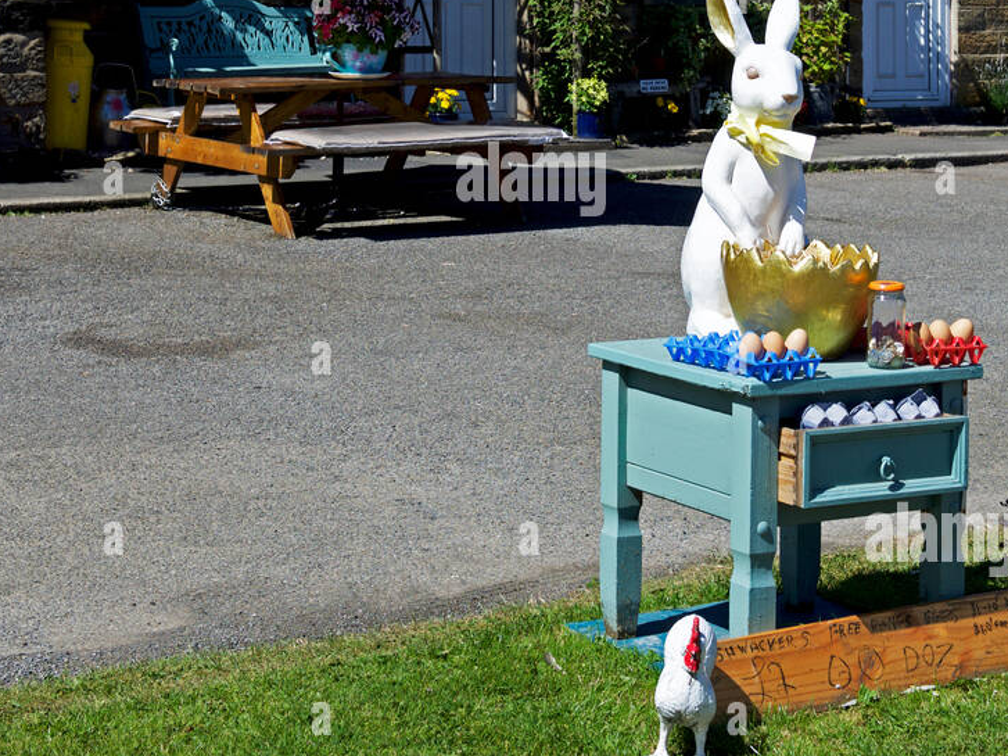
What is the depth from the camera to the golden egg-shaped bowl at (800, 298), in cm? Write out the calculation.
Edges: (721, 266), (878, 266)
True size across the view ≈ 37.5 cm
Size in pixels = 878 - 721 = 157 px
Focal length ≈ 1960 px
Distance from the camera = focal length * true size / size in pixels = 1960 * 37.5 / 157 = 468.2 cm
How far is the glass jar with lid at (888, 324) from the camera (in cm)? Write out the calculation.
Edges: (889, 280), (885, 368)
True size across the view ≈ 21.3 cm
Size in pixels = sqrt((889 - 885)^2 + (368 - 280)^2) = 88 px
Distance from the camera = focal length * true size / size in pixels = 1960 * 21.3 / 88 = 474.4 cm
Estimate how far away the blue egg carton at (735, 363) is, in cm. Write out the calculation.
Edges: (665, 342), (818, 369)
True size across the view ≈ 35.8 cm
Size in pixels = sqrt((818 - 665)^2 + (369 - 342)^2) = 155 px
Distance from the camera = focal length * true size / size in pixels = 1960 * 35.8 / 155 = 452.7 cm
